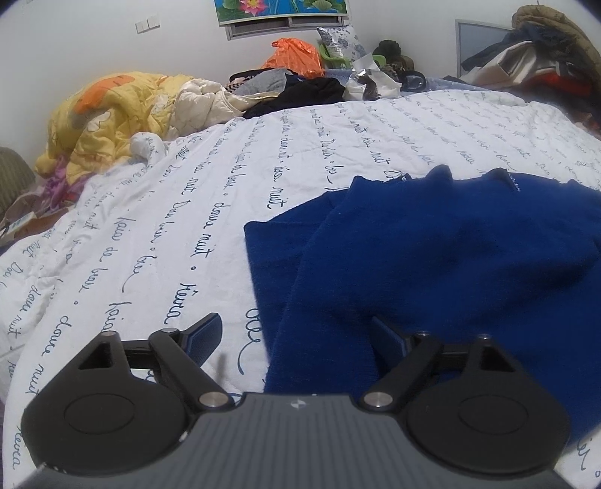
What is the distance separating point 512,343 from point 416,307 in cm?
7.0

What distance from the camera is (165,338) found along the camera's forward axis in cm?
9.1

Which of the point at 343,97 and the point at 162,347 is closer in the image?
the point at 162,347

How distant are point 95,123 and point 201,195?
0.54 m

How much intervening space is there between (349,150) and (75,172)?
0.70 m

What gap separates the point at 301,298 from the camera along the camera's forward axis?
0.539 ft

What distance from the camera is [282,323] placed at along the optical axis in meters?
0.16

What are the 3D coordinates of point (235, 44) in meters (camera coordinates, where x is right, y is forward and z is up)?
(-0.461, 1.655, 1.570)

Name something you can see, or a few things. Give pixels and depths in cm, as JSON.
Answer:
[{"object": "dark blue knit sweater", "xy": [432, 263], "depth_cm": 16.3}, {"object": "white bedcover", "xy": [188, 211], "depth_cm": 31.4}, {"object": "orange bag", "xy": [297, 56], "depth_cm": 123.0}]

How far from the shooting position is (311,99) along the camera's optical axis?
0.67 meters

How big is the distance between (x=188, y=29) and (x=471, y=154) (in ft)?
6.82

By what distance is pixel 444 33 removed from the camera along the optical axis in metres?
1.64

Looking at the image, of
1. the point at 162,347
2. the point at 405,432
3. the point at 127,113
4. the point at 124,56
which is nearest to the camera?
the point at 405,432

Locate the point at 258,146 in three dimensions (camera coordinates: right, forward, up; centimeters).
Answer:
(-6.3, 44.8, 17.8)

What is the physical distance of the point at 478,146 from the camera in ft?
1.15

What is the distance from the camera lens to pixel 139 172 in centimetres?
46.6

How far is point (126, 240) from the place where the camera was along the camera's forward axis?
28.8 cm

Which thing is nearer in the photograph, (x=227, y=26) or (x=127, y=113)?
(x=127, y=113)
